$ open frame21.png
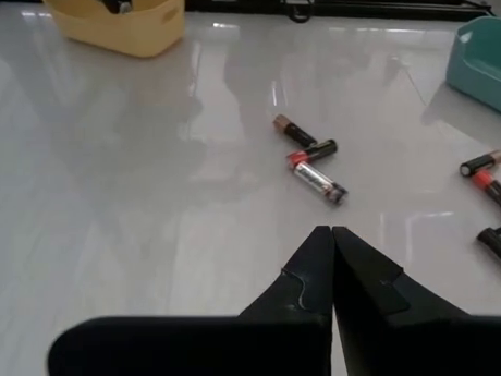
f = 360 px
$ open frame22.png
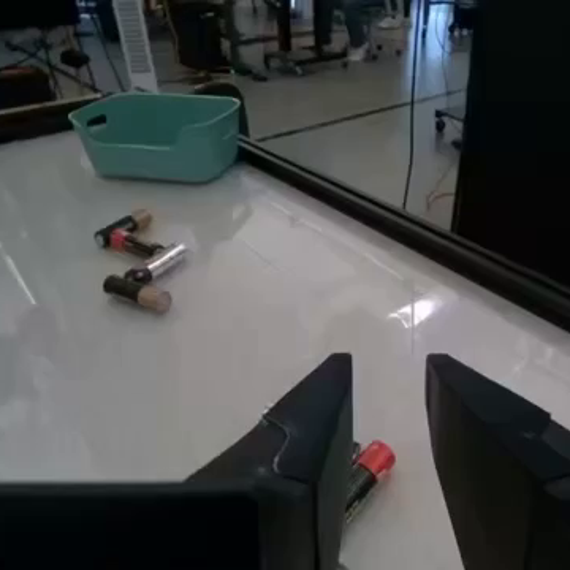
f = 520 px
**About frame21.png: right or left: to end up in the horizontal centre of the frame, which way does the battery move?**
left

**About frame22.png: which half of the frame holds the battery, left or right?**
left

